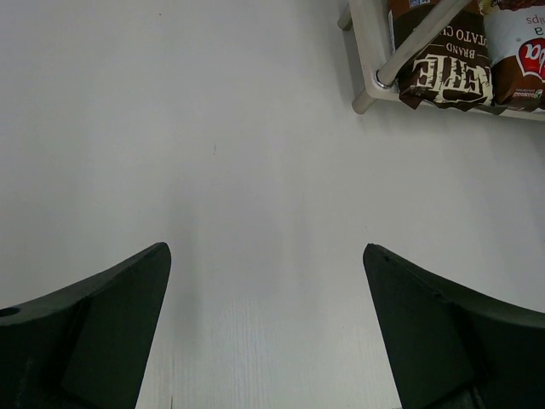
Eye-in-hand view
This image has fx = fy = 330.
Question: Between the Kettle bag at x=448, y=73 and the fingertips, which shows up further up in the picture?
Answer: the Kettle bag at x=448, y=73

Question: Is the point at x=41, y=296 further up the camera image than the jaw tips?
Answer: no

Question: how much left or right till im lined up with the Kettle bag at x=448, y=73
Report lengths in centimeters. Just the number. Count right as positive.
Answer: 22.2

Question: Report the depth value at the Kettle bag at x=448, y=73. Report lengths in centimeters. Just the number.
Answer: 41.8

